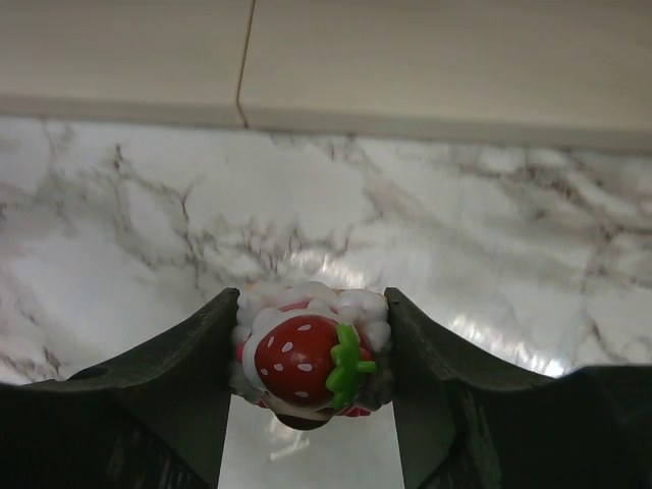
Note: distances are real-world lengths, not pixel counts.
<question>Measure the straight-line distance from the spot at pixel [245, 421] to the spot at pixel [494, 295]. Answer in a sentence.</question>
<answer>Going straight from the spot at pixel [245, 421] to the spot at pixel [494, 295] covers 14.1 centimetres.</answer>
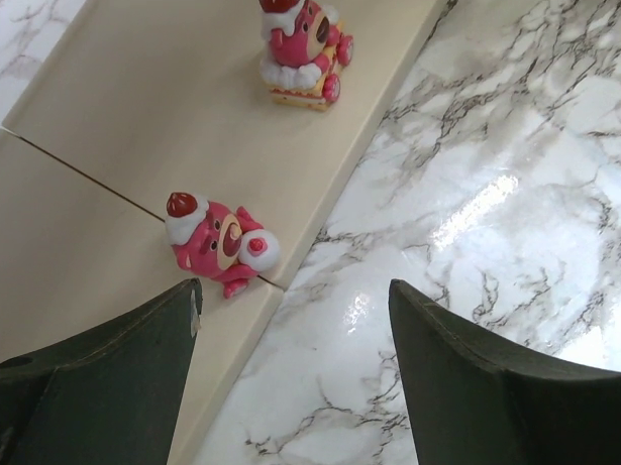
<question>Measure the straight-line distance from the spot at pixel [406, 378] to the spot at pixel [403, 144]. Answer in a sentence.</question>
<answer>Going straight from the spot at pixel [406, 378] to the spot at pixel [403, 144] covers 17.1 centimetres.</answer>
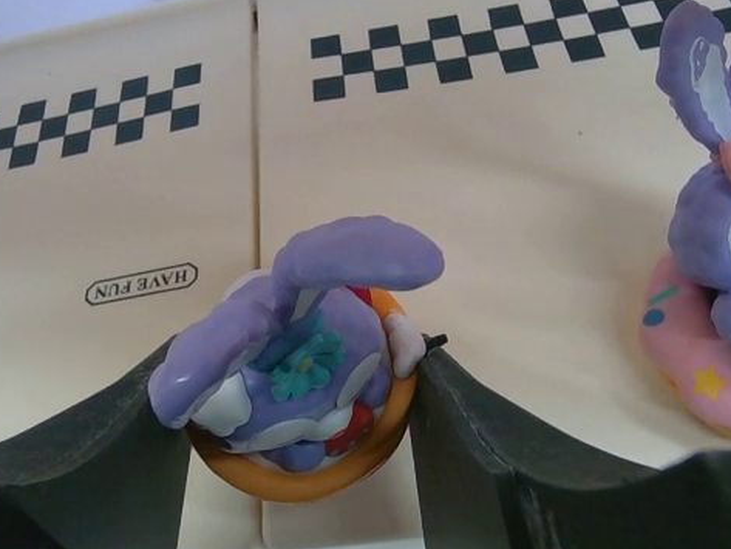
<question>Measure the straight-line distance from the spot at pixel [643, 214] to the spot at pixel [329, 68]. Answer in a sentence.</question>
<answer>Going straight from the spot at pixel [643, 214] to the spot at pixel [329, 68] covers 12.8 centimetres.</answer>
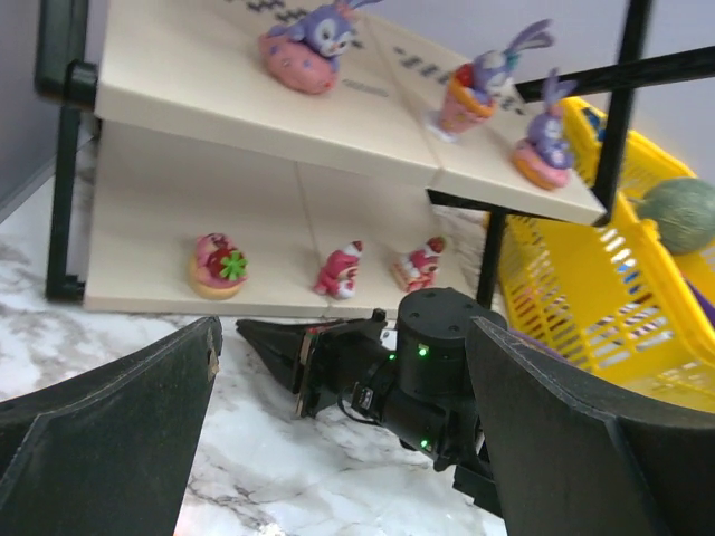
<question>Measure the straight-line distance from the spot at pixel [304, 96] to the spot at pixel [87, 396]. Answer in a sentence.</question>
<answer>Going straight from the spot at pixel [304, 96] to the spot at pixel [87, 396] covers 27.2 centimetres.</answer>
